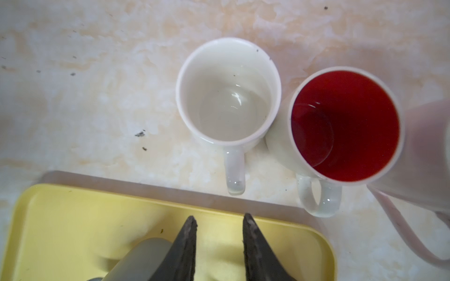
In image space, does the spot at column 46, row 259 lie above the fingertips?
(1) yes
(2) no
2
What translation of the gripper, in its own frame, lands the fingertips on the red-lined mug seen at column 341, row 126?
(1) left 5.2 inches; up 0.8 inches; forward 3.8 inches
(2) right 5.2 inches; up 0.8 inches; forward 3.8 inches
2
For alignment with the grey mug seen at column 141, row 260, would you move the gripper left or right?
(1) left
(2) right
1
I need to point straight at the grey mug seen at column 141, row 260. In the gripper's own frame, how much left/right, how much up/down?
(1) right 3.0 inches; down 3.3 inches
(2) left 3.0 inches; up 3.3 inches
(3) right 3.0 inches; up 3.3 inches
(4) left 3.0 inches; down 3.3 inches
4
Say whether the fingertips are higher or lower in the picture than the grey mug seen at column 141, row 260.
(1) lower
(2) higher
2
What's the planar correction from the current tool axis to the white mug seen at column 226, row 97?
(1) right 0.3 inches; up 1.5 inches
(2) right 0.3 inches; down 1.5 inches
1
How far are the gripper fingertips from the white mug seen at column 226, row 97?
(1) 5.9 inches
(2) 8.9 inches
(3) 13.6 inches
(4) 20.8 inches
1
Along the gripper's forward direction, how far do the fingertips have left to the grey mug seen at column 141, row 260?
0.9 inches
